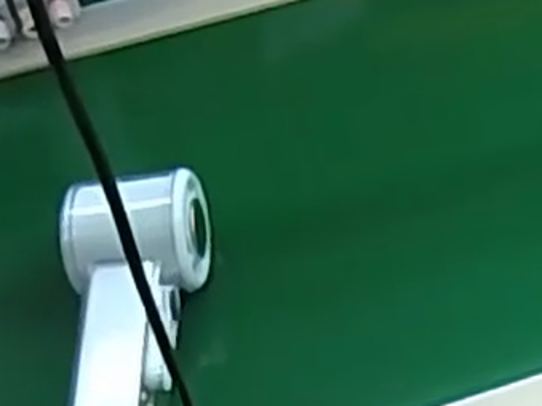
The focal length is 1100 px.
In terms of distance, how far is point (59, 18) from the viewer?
671 millimetres

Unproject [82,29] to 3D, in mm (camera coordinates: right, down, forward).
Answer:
(-113, -105, 676)

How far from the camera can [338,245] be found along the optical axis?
3.005 ft

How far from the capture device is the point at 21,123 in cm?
79.2

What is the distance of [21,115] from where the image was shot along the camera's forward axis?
0.787 meters

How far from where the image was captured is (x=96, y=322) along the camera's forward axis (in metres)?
0.514

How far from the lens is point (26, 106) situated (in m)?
0.782

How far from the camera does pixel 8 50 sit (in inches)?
26.71

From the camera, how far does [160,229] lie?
0.506 m

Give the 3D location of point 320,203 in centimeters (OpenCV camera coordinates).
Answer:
(4.2, 0.1, 90.7)

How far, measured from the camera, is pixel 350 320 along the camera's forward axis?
0.927 m
